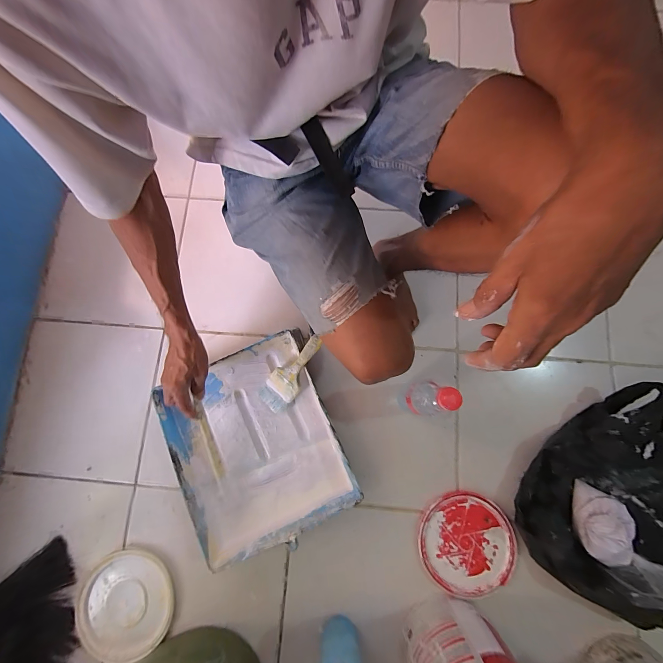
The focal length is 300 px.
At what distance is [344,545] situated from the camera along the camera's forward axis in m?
0.62

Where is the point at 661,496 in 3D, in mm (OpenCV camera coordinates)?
(634, 316, 580)

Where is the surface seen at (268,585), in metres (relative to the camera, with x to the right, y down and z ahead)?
(-0.121, 0.484, 0.576)

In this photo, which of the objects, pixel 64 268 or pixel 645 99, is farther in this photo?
pixel 64 268

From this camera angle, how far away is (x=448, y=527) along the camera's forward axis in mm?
575

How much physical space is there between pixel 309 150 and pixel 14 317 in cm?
72.1

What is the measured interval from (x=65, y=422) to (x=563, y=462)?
3.234ft

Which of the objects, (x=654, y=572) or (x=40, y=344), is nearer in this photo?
(x=654, y=572)

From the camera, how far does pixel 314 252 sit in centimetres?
40.4

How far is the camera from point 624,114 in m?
0.15

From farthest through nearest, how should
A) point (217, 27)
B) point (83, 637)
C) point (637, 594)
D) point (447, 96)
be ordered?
point (83, 637) > point (637, 594) > point (447, 96) > point (217, 27)

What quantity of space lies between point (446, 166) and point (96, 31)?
29.9cm

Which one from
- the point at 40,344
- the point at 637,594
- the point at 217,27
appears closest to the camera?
the point at 217,27

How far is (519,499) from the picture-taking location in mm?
556

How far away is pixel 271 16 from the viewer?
21.4 centimetres

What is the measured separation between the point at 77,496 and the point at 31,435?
0.529ft

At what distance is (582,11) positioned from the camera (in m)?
0.20

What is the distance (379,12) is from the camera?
0.24 metres

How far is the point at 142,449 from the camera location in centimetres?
62.1

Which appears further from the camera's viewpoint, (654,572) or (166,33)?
(654,572)

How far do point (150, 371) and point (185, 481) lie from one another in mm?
243

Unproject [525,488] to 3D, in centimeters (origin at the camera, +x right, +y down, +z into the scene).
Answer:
(35.7, 28.9, 55.6)

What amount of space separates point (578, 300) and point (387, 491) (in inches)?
20.97
